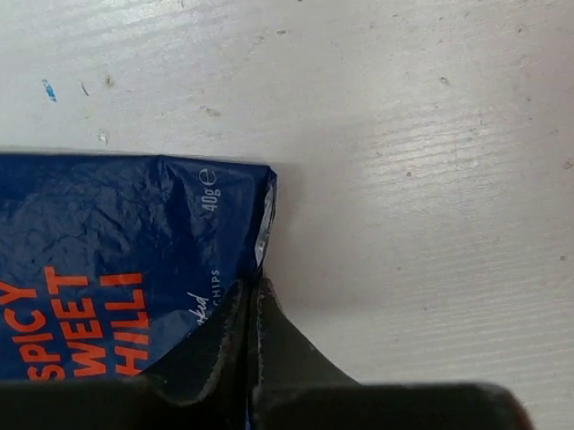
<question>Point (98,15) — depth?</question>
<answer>0.117 m</answer>
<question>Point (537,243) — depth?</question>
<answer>0.137 m</answer>
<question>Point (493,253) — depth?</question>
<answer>0.140 m</answer>
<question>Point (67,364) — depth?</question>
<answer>0.150 m</answer>
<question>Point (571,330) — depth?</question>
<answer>0.150 m</answer>
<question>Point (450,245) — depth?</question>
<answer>0.139 m</answer>
